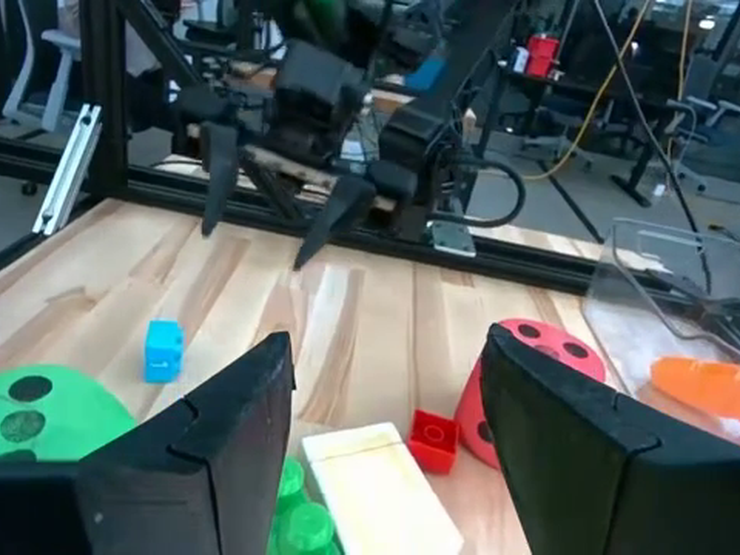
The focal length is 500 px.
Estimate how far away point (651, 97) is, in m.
3.785
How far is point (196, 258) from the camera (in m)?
0.518
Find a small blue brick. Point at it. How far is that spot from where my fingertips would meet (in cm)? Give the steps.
Where the fingertips would meet: at (396, 357), depth ≈ 10.9 cm
Small blue brick: at (162, 339), depth ≈ 35.4 cm
Ahead = object depth − fingertip depth = 35.4 − 10.9 = 24.5 cm
Right of the fingertips ≈ -14.1 cm
Down from the fingertips ≈ 3.0 cm
Distance = √(ahead² + right² + down²) = √(24.5² + (-14.1)² + 3.0²) = 28.4 cm
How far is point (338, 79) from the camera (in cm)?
32.2
